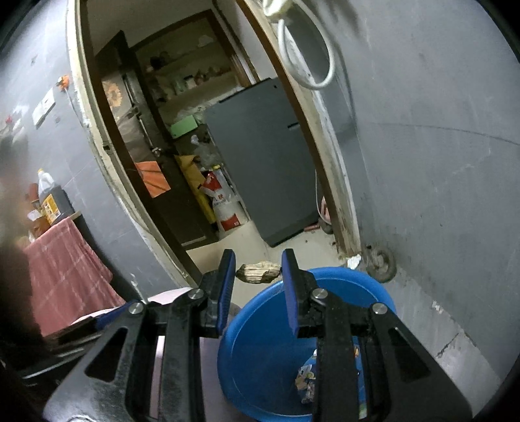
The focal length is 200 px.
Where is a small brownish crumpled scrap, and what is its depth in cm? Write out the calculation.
Location: (258, 273)
Edge pixels: (258, 262), (258, 284)
Size in the image = 284 − 262 = 22 px
Real size ≈ 1.4 cm
Depth = focal length × real size ÷ size in the image = 200 × 1.4 ÷ 22 = 12.7 cm
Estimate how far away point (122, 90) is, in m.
1.084
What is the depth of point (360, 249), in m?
0.797
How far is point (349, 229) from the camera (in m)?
0.770
